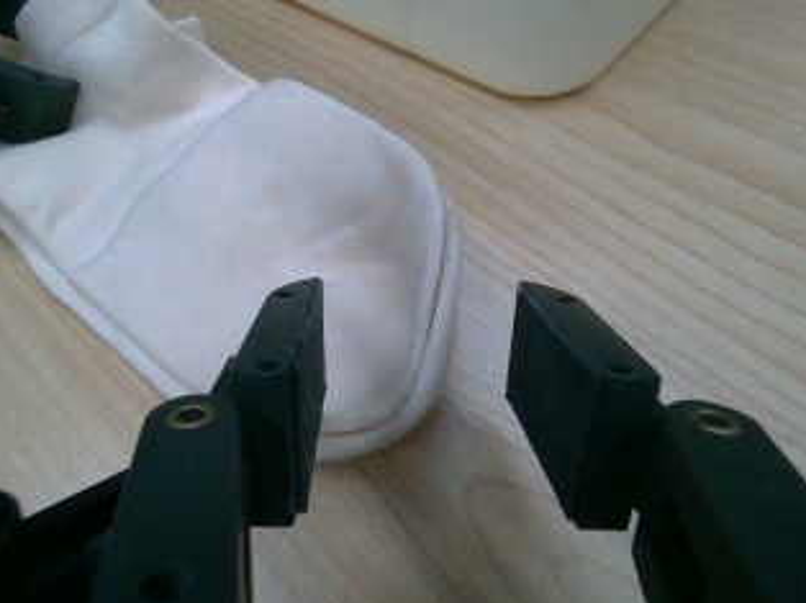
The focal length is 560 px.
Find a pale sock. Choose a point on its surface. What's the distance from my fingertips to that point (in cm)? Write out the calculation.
Where the fingertips would meet: at (418, 340), depth ≈ 11.2 cm
Pale sock: at (255, 219), depth ≈ 13.2 cm
Forward = object depth − fingertip depth = 13.2 − 11.2 = 2.0 cm
Right of the fingertips ≈ -3.7 cm
Down from the fingertips ≈ -2.7 cm
Straight-line distance = √(forward² + right² + down²) = √(2.0² + (-3.7)² + (-2.7)²) = 5.0 cm
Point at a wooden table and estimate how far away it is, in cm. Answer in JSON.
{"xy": [727, 219], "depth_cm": 14.2}
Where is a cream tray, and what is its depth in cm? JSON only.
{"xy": [496, 39], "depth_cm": 15.6}
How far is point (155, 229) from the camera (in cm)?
14.0
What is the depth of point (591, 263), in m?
0.14
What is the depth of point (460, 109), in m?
0.17
